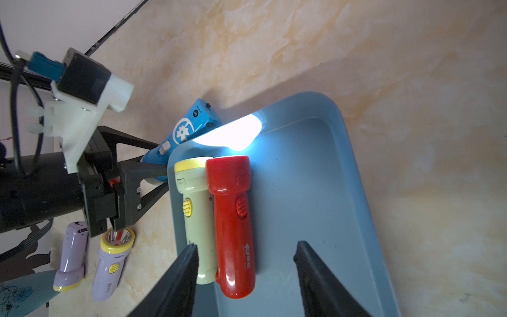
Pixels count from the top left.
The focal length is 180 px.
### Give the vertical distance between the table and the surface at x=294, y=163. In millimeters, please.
It's 0mm up.

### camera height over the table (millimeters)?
It's 179mm up.

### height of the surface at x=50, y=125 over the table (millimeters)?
It's 132mm up.

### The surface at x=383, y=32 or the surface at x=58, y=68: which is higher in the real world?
The surface at x=58, y=68 is higher.

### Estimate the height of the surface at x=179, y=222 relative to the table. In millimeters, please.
Its height is 36mm.

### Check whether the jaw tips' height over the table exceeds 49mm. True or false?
true

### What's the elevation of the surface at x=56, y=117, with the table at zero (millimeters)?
It's 130mm up.

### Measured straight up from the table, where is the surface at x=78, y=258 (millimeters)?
Its height is 17mm.

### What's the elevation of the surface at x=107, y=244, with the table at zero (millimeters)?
Its height is 40mm.

